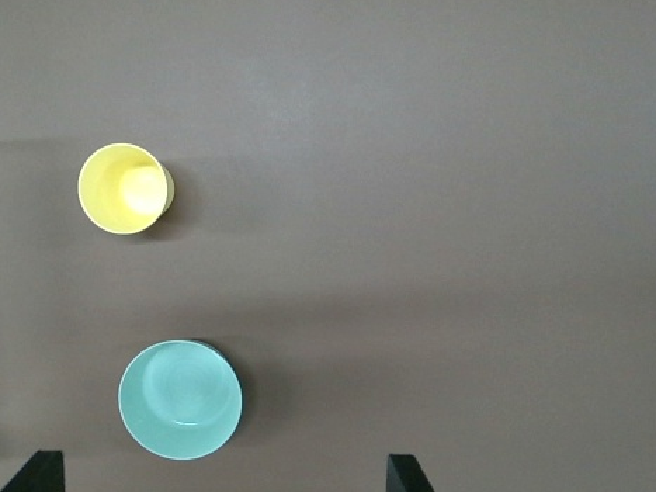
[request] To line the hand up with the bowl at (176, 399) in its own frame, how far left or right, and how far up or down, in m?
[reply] Left by 0.082m, then down by 0.125m
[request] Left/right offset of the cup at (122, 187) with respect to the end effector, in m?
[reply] Left by 0.127m
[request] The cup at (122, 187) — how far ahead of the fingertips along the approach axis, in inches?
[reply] About 14.8in
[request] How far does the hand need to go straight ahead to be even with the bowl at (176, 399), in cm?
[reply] About 40.1cm
